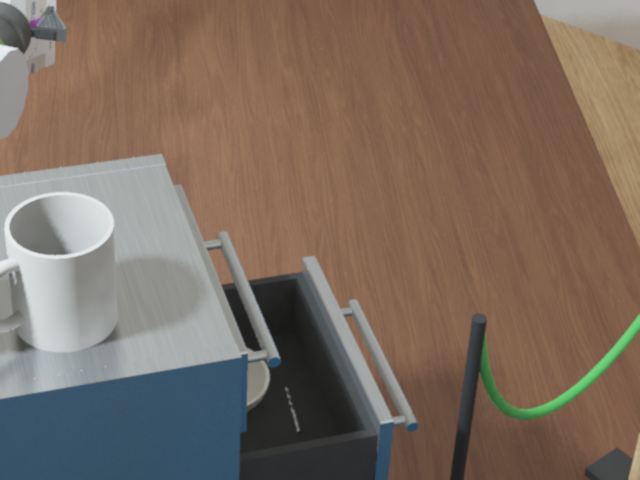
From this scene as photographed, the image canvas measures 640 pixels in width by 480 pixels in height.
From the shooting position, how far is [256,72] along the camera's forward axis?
8.197ft

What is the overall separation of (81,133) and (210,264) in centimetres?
108.9

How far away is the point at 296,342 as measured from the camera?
1.515 metres

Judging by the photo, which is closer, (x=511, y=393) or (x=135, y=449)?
(x=135, y=449)

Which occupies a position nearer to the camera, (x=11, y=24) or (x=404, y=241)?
(x=11, y=24)

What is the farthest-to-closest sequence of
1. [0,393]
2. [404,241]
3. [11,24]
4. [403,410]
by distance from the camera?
[404,241] > [11,24] > [403,410] > [0,393]

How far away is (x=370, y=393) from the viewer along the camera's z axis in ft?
4.408

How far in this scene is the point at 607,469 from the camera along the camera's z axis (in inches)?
72.44

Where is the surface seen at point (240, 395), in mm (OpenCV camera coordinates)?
(-60, 118, 1216)

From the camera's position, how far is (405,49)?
2573 millimetres

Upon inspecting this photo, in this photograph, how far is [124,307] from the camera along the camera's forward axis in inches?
48.46

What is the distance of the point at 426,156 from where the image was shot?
7.679 ft

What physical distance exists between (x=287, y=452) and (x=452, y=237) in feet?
3.036

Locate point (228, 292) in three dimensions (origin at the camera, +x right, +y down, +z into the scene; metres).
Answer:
(-0.084, 0.048, 1.468)

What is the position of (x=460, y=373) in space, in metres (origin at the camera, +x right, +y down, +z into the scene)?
(0.173, 0.165, 1.978)

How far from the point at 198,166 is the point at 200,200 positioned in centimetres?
8.1

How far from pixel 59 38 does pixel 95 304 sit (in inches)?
29.90

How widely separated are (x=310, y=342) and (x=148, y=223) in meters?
0.229

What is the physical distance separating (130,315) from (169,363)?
0.063 m

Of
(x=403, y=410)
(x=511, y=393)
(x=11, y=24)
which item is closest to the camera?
(x=403, y=410)

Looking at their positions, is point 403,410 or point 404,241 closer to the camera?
point 403,410

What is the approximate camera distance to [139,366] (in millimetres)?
1179

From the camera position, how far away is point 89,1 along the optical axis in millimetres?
2646
